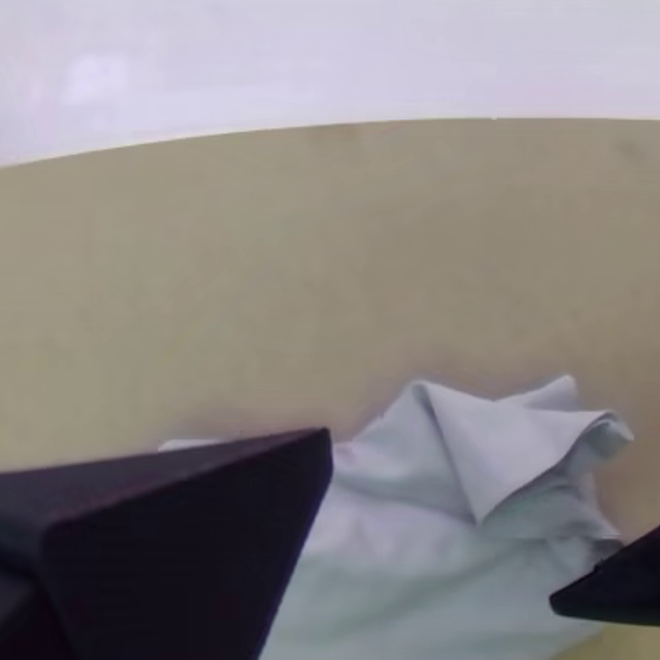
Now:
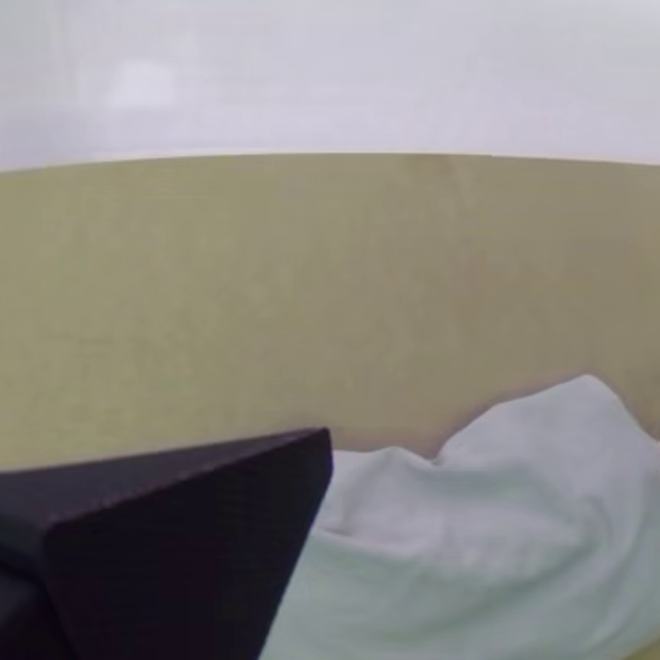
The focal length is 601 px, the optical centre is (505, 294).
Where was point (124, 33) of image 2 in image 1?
[27, 32]
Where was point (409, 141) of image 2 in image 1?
[331, 113]
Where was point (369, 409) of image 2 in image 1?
[281, 391]
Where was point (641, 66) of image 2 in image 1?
[569, 18]
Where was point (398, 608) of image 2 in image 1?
[314, 605]
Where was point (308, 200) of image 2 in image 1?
[212, 183]
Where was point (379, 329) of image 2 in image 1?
[288, 311]
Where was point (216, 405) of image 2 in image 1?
[126, 403]
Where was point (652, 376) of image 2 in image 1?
[587, 341]
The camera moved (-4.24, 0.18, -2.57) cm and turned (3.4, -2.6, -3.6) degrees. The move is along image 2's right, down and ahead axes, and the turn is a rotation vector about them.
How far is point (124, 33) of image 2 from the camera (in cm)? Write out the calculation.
Match in image 1: (27, 32)
Lens distortion: too large to triangulate
Depth ~ 40.0 cm
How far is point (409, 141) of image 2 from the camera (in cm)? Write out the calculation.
Match in image 1: (331, 113)
Lens distortion: too large to triangulate
Depth ~ 68.1 cm
